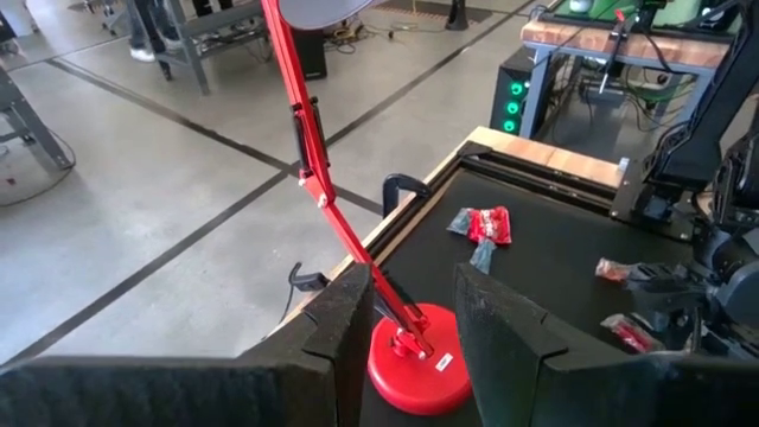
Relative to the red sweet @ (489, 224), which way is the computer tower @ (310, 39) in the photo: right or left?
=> left
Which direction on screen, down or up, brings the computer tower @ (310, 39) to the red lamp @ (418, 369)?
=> down
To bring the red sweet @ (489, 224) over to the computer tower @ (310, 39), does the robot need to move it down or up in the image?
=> up
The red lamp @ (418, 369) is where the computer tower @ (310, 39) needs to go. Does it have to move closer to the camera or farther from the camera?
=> closer
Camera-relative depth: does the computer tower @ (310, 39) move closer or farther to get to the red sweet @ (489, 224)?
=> closer
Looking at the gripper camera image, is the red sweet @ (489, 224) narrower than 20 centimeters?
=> yes
